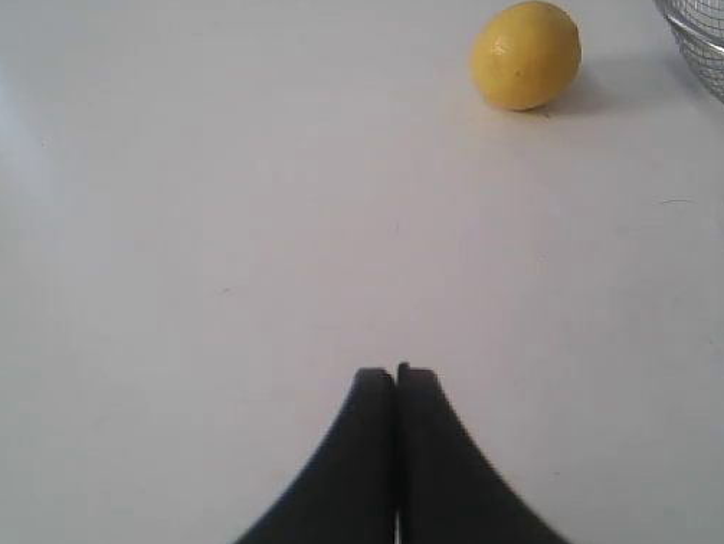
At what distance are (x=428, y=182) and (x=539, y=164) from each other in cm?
5.9

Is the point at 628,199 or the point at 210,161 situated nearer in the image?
the point at 628,199

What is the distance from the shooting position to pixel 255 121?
43.0cm

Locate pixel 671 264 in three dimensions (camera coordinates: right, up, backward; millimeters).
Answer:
(135, 4, -307)

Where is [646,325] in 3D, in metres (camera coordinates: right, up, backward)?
(0.114, -0.022, -0.284)

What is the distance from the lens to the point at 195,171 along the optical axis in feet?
1.31

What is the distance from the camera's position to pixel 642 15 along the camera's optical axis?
1.541 feet

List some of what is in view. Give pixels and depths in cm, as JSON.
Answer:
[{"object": "lemon", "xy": [527, 55], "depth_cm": 36.4}]

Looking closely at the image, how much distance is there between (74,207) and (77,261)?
0.153 ft

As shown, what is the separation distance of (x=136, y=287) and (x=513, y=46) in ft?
0.74

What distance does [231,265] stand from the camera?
339 millimetres

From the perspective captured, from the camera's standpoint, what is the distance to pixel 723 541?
0.22 metres

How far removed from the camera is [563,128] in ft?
1.27

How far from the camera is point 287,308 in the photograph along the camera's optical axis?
313 millimetres

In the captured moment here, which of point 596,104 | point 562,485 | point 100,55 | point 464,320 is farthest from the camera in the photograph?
point 100,55

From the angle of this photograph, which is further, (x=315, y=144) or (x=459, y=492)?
(x=315, y=144)

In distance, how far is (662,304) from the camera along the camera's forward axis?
11.44 inches

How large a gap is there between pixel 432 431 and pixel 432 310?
0.21 meters
